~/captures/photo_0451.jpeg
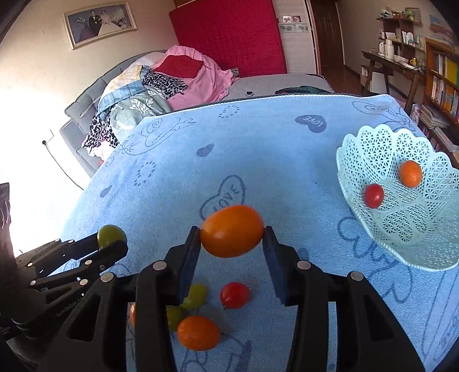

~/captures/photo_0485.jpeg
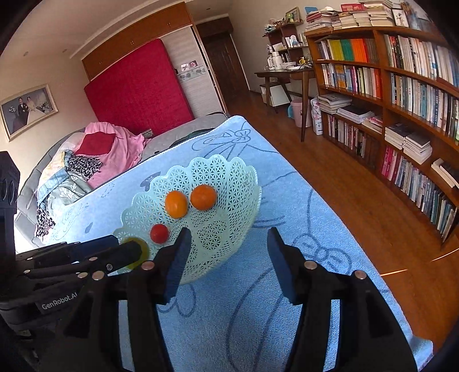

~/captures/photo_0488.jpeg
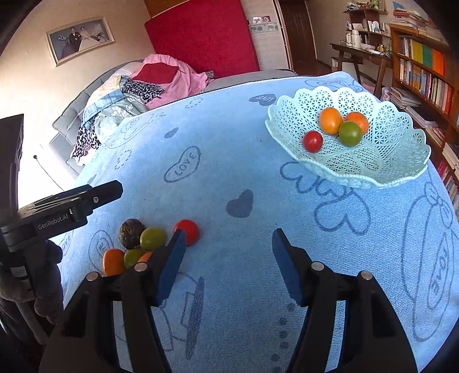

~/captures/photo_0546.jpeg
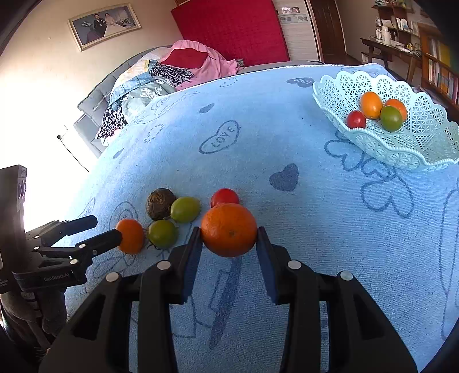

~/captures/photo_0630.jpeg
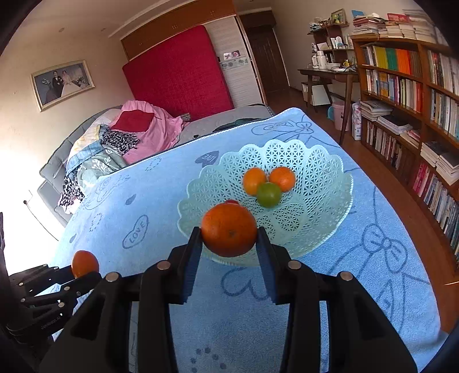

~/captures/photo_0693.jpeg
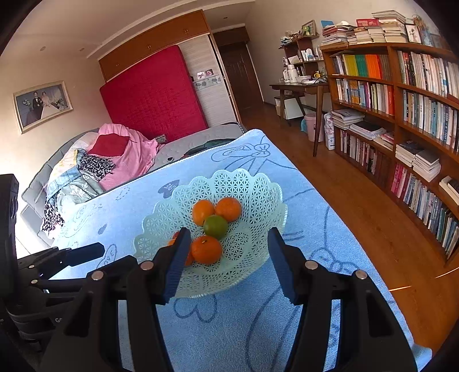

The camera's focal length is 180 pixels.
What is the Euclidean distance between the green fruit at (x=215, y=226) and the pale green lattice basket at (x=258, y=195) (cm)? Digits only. 7.9
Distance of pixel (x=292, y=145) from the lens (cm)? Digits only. 202.9
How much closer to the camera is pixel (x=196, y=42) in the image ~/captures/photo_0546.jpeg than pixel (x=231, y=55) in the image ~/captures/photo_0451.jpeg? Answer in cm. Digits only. 80.7
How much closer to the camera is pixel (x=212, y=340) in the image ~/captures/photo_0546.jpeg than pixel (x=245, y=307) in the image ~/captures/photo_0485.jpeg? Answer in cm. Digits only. 4.0
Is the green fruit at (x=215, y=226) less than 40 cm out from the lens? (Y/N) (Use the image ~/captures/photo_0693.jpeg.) Y
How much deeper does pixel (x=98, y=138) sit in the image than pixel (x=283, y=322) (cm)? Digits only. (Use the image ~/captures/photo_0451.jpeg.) 105.3
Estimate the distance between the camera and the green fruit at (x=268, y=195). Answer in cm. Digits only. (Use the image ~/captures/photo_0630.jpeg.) 22.1
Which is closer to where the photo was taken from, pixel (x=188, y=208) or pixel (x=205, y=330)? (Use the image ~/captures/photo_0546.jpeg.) pixel (x=205, y=330)
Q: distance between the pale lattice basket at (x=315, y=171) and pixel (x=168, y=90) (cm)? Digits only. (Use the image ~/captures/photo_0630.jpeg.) 326.5
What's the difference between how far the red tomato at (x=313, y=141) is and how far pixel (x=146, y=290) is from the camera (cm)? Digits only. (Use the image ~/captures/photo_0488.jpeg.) 13.1
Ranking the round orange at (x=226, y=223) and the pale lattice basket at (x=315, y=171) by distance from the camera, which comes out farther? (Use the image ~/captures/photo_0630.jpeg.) pale lattice basket
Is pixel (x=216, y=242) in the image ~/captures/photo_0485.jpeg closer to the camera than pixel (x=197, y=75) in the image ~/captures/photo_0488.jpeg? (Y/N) Y
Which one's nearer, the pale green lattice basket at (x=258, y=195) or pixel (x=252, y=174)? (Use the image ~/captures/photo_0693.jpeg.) pale green lattice basket at (x=258, y=195)
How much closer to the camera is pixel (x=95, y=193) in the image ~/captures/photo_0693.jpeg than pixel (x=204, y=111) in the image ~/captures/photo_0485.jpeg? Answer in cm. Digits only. 218.0
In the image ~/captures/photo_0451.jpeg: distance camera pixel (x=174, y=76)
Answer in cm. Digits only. 140.0
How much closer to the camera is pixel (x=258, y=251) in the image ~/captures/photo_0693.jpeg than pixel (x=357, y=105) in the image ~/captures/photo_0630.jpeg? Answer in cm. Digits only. 104.2
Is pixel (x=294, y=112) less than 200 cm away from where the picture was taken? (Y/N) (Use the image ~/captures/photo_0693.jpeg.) N
